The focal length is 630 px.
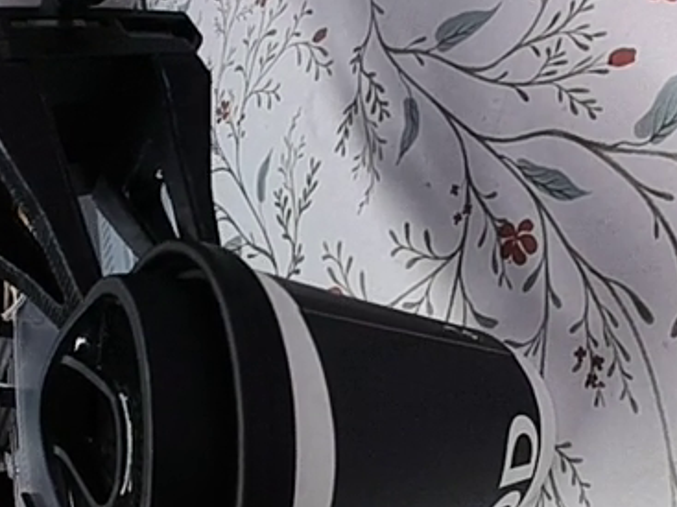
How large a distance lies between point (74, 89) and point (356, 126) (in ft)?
0.426

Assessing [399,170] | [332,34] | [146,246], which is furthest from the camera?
[332,34]

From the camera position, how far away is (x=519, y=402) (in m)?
0.155

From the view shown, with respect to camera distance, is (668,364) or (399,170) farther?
(399,170)

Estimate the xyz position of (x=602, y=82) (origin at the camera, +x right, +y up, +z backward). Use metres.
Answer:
(0.081, 0.052, -0.176)

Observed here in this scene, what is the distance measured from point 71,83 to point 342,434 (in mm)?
128

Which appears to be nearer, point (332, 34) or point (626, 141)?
point (626, 141)

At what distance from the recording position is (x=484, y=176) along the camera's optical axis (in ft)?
0.684

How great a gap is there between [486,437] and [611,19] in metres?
0.131

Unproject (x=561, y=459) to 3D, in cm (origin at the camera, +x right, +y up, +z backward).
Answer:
(6.5, -5.9, -16.8)

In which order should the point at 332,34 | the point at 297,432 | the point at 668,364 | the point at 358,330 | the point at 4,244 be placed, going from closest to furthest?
the point at 297,432 < the point at 358,330 < the point at 668,364 < the point at 4,244 < the point at 332,34

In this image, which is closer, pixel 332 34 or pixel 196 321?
pixel 196 321

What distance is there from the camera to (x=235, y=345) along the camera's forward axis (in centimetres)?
9.9

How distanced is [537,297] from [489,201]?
0.124 ft

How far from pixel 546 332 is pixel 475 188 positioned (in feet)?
0.188

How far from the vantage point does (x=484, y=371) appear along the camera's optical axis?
148 mm

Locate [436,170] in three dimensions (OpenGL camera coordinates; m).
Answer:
(0.036, 0.030, -0.226)

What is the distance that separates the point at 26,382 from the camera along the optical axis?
70.0 cm

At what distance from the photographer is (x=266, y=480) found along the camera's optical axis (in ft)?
0.313

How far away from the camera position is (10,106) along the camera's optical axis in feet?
0.468

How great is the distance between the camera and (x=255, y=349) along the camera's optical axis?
10.1 cm

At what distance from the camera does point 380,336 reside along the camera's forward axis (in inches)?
5.01

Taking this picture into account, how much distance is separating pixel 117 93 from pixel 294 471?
0.135 metres
